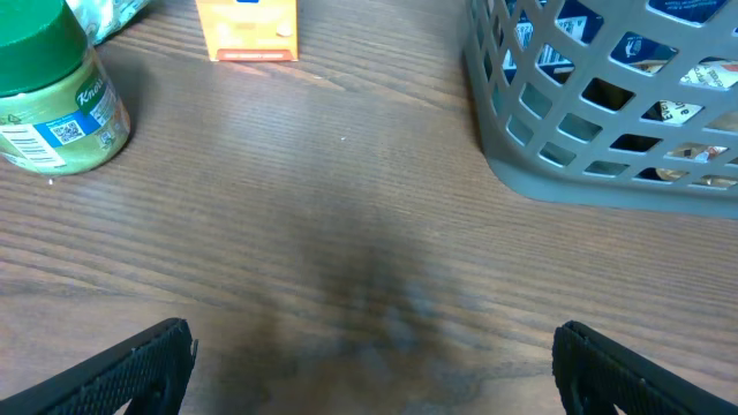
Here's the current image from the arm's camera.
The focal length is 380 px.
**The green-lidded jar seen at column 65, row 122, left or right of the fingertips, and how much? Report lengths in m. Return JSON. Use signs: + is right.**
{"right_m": -0.158}

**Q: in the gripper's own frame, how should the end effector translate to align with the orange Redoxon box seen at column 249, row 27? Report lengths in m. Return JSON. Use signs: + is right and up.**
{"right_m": -0.089, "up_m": 0.071}

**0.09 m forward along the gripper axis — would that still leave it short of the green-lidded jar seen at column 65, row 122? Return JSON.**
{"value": true}

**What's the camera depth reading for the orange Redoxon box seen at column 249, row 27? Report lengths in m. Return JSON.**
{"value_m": 0.270}

